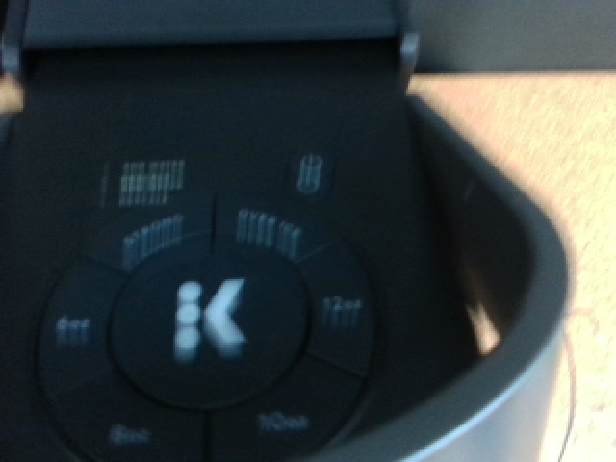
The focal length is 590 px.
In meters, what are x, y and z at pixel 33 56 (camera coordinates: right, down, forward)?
(-0.083, -0.051, 0.174)

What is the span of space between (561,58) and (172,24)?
45.5cm

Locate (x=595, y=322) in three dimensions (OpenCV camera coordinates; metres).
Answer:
(0.214, 0.071, 0.457)

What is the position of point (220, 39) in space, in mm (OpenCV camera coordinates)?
(-28, -56, 174)

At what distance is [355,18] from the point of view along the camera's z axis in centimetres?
17.6

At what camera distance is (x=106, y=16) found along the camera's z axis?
0.566ft

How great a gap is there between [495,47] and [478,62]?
0.085 feet

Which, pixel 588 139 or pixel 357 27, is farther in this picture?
pixel 588 139

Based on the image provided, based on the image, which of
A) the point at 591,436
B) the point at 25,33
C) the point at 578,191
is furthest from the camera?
the point at 578,191

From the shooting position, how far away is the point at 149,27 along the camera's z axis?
0.171 meters

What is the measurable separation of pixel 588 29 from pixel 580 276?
20.3cm

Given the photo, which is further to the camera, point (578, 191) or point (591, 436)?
point (578, 191)

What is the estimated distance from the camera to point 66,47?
172 mm

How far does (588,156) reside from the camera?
51.9cm

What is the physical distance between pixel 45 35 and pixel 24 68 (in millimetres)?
11

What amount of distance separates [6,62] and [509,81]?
0.472 meters

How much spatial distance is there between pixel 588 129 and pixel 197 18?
1.482 ft

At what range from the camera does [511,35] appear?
49.9 centimetres

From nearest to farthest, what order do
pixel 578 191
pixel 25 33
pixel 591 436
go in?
pixel 25 33
pixel 591 436
pixel 578 191

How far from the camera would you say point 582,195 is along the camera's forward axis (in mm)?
503

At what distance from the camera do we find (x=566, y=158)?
517mm

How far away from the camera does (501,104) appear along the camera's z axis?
537 millimetres

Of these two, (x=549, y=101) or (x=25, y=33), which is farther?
(x=549, y=101)
